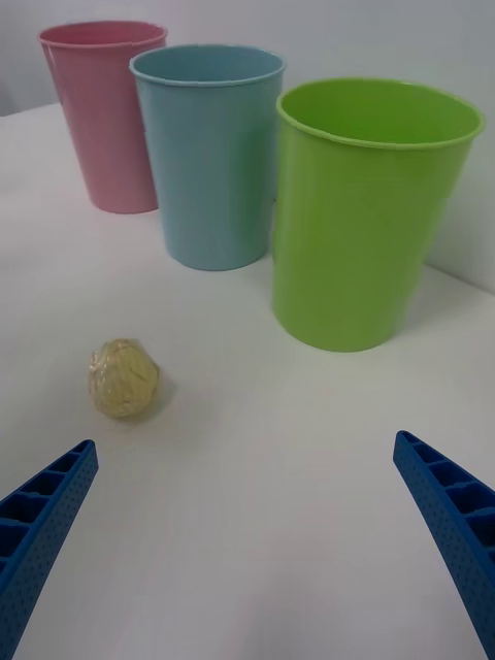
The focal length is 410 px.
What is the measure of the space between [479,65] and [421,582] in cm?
47.1

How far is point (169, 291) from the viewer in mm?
503

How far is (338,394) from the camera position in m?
0.402

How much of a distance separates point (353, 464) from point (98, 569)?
218mm

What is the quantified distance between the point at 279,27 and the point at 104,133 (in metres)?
0.261

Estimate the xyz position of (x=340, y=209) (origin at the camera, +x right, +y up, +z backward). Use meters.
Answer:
(0.077, 0.098, -0.321)

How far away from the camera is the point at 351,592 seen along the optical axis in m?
0.285

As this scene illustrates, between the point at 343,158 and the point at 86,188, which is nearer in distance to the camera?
the point at 343,158

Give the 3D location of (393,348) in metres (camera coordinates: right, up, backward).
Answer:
(0.164, -0.016, -0.443)

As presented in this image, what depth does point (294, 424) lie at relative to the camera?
37.8 cm

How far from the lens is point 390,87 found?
0.381 metres

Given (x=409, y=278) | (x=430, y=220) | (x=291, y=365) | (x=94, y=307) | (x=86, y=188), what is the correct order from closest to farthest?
(x=430, y=220), (x=409, y=278), (x=291, y=365), (x=94, y=307), (x=86, y=188)

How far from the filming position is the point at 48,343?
0.441 meters

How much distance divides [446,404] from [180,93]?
0.391m

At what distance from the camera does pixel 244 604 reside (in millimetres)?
279

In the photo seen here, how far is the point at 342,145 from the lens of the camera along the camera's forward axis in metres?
0.281

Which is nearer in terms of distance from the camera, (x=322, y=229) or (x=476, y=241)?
(x=322, y=229)

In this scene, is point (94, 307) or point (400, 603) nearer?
point (400, 603)

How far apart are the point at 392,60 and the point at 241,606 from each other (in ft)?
1.797

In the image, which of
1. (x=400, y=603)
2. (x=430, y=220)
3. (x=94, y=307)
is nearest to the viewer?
(x=400, y=603)

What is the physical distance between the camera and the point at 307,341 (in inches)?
17.45

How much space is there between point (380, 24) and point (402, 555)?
521 millimetres

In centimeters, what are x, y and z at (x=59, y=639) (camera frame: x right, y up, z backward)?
(-12.2, -20.3, -26.5)
